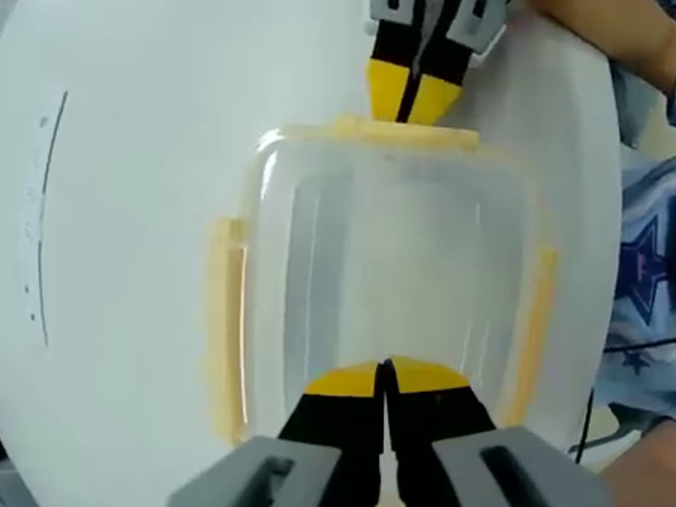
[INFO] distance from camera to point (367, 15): 0.125 metres
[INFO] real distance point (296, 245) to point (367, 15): 0.144 metres
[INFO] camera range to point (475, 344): 0.199 metres
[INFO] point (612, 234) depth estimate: 0.181 metres
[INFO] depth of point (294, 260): 0.208 metres
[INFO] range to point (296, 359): 0.212 metres
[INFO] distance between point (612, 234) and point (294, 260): 0.246 metres
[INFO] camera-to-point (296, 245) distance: 0.207 metres
